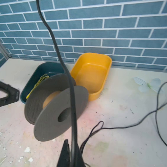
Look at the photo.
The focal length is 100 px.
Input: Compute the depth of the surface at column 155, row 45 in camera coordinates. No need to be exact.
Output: Approximately 48 cm.
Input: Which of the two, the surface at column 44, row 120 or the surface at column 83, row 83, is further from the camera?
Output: The surface at column 83, row 83 sits farther back.
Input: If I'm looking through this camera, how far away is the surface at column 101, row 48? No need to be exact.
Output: It's 54 cm away.
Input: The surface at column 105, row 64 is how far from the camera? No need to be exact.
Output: Maybe 54 cm.
